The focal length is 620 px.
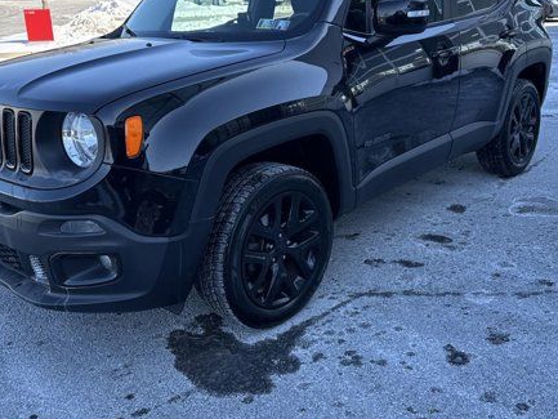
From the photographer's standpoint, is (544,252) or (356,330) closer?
(356,330)

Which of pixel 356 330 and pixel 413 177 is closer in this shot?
pixel 356 330

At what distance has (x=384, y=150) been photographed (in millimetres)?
3509

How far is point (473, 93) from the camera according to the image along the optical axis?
167 inches

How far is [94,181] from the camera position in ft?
7.81

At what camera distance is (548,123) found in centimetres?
708

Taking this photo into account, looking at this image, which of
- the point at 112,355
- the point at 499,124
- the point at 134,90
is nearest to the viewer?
the point at 134,90

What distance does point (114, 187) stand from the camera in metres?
2.39

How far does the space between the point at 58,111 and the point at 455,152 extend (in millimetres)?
2759

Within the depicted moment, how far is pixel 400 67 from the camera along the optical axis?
3.47m

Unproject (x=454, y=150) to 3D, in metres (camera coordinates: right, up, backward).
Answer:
(1.19, 0.40, -4.20)

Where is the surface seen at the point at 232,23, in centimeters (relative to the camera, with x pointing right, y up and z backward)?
(-26, 104, -345)

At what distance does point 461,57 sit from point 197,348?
2.52 m

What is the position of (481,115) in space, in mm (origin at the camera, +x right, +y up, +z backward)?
(1454, 677, -4433)

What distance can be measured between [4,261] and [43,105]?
791 mm

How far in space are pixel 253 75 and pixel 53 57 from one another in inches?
45.7

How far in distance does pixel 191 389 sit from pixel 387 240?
1845mm

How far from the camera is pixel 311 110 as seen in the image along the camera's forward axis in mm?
2931

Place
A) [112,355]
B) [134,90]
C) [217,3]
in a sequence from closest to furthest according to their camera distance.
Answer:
[134,90] < [112,355] < [217,3]

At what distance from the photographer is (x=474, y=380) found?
264 centimetres

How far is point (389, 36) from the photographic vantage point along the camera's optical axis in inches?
133

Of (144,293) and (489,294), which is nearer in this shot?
(144,293)

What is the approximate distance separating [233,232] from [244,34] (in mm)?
1196
